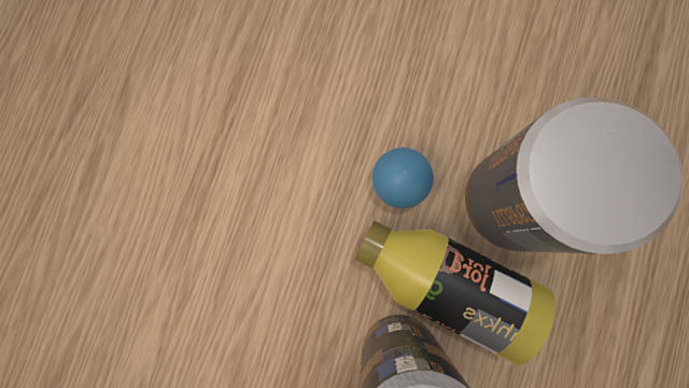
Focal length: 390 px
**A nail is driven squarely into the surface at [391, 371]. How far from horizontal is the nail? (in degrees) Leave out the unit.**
1

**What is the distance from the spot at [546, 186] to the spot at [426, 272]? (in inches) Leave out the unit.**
3.3

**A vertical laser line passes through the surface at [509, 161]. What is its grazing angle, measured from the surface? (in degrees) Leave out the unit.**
0

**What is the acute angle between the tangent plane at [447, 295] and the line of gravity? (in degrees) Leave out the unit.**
74

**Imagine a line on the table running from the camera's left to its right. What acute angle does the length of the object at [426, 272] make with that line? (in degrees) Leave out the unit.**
27

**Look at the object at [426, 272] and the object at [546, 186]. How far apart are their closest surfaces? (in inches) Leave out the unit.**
0.5

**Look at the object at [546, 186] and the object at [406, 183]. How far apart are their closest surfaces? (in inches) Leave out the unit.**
1.0

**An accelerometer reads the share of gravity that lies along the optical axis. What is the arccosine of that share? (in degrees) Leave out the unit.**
9

